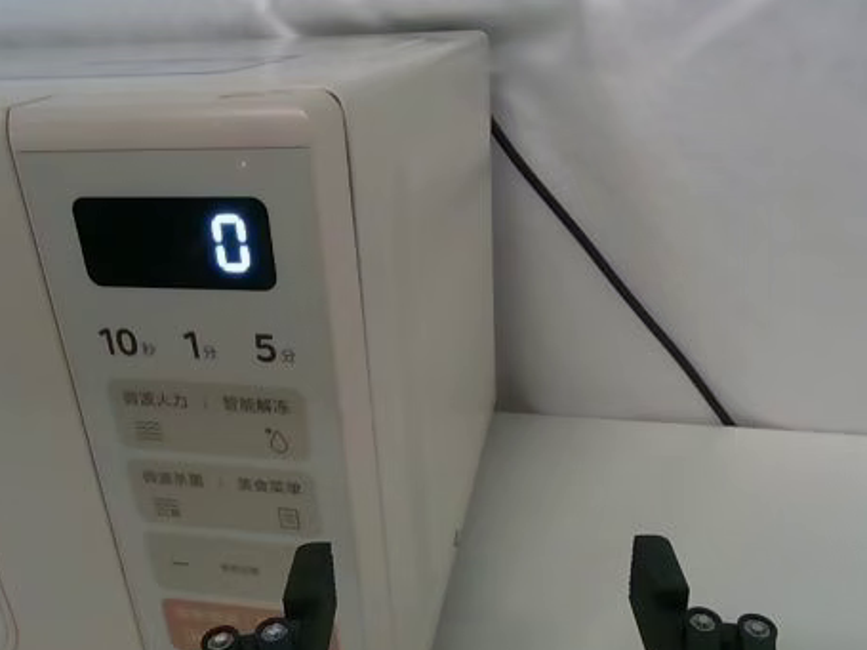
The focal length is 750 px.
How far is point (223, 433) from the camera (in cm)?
20.5
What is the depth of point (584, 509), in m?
0.425
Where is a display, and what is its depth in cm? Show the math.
Position in the image: (178, 243)
Opposite edges: (174, 199), (174, 286)
Apparent size = 286 - 199 = 87 px
Physical size ~ 2.3 cm
Depth = focal length * physical size / apparent size = 750 * 2.3 / 87 = 19.8 cm
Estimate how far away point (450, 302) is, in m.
0.329
